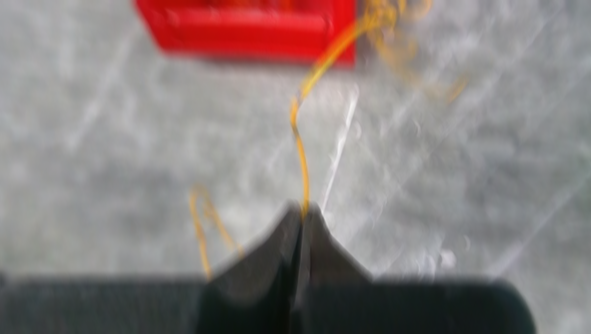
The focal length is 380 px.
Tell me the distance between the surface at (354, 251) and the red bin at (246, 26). 15 centimetres
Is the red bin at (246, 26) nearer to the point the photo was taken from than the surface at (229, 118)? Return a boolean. True
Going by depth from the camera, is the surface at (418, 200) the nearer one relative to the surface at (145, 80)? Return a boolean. True
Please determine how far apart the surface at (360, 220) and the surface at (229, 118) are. 11 centimetres
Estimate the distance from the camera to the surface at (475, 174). 22 centimetres
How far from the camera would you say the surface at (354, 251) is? 24 centimetres
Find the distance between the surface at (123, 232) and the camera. 29 centimetres
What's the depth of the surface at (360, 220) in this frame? 24 centimetres
